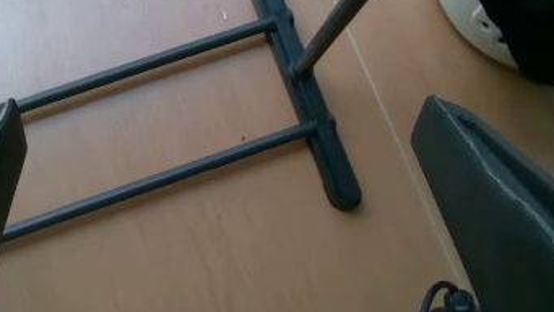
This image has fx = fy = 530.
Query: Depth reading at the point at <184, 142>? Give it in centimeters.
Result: The camera is 74.7 cm from the point at <184, 142>.
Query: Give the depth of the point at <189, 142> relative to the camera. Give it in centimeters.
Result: That's 74.8 cm.
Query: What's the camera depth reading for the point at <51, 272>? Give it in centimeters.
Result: Roughly 68.7 cm from the viewpoint.
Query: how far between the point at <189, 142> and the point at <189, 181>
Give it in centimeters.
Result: ~5.6 cm
